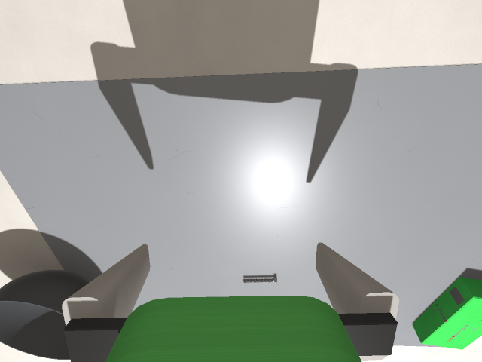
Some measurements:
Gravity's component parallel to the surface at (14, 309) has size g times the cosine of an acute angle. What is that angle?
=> 21 deg
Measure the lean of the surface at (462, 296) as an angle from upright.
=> 0 deg
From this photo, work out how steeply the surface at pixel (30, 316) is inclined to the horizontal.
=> 64 deg
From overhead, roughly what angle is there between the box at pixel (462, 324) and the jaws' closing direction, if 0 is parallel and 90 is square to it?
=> 81 deg
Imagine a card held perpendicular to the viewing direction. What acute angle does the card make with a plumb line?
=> 56 deg
